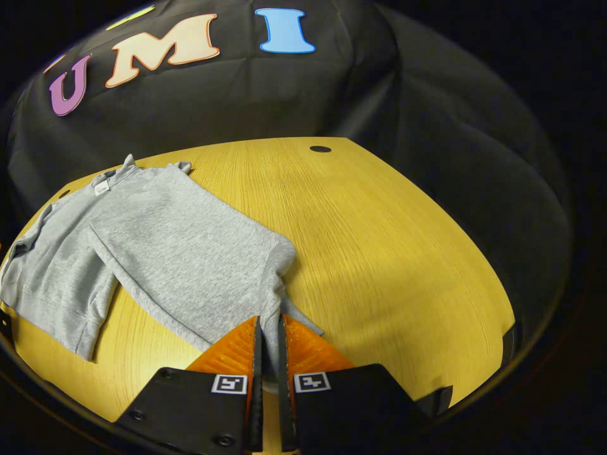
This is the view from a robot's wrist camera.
Need to know if the point at x=343, y=263 is further from the camera than the point at x=308, y=157.
Answer: no
Looking from the camera, how much further away is the point at x=284, y=131 than the point at x=236, y=155?
Answer: Seen from the camera, the point at x=284, y=131 lies further off than the point at x=236, y=155 by about 11.0 centimeters.
Say the depth of the point at x=147, y=174.
Answer: Relative to the camera, the point at x=147, y=174 sits at a depth of 33.3 centimeters.
Is the point at x=399, y=162 in excess of 31 centimeters from the lens?
Answer: yes
